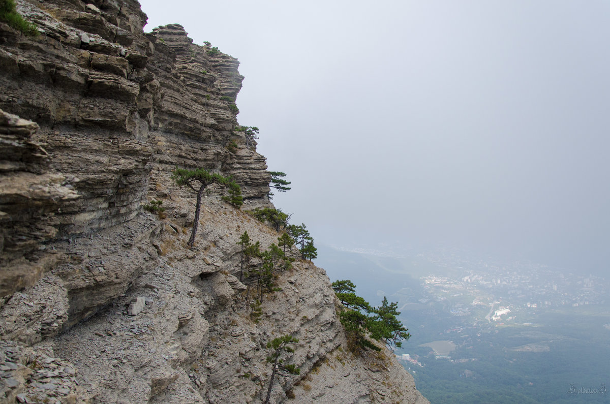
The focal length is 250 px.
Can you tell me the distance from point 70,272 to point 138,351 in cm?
512

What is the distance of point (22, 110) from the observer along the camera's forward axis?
477 inches

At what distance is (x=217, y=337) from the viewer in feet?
67.8

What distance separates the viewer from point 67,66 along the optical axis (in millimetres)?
13367

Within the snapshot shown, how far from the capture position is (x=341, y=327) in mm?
32938

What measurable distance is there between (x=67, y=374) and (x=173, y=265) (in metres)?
10.6

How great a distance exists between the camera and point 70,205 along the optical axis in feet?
41.3

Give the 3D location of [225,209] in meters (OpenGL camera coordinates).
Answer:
(-11.54, -1.04, -36.44)

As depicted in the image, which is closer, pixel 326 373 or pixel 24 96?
pixel 24 96

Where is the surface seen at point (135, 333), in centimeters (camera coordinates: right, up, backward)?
(-920, -715, -1355)

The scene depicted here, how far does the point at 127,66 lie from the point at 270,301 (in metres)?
24.7

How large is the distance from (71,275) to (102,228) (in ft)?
12.3

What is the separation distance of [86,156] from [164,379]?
12.4 metres

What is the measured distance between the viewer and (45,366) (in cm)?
892

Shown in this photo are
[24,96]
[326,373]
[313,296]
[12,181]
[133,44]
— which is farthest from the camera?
[313,296]

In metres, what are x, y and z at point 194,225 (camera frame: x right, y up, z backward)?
(-10.42, -2.25, -23.53)

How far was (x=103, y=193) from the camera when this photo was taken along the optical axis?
14211 mm

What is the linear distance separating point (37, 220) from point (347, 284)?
123ft

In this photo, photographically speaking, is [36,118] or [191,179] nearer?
[36,118]

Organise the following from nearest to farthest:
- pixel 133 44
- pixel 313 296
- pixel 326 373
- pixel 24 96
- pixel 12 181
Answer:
pixel 12 181
pixel 24 96
pixel 133 44
pixel 326 373
pixel 313 296

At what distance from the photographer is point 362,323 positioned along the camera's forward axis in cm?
3103

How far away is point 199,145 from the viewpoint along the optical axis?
40.0 meters
